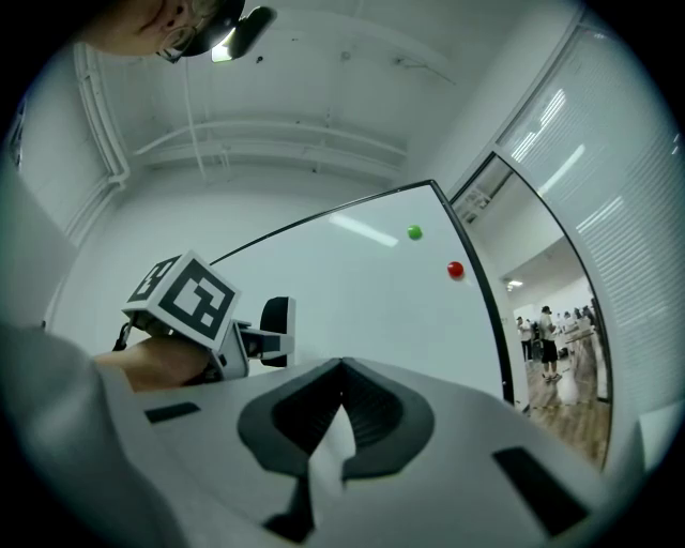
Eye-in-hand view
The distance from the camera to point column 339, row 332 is 30 centimeters.
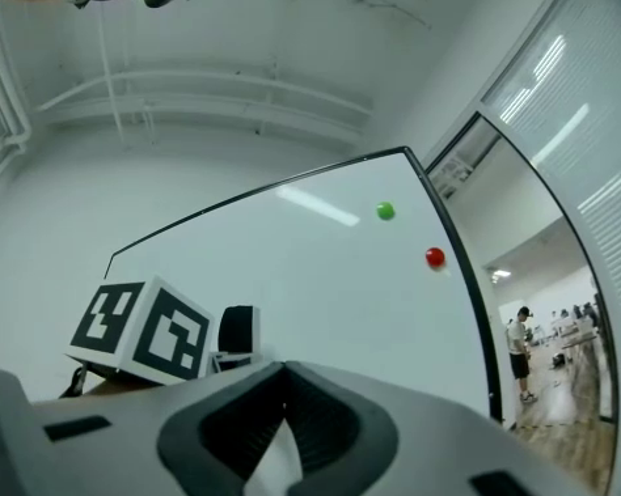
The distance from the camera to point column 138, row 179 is 125 centimeters.
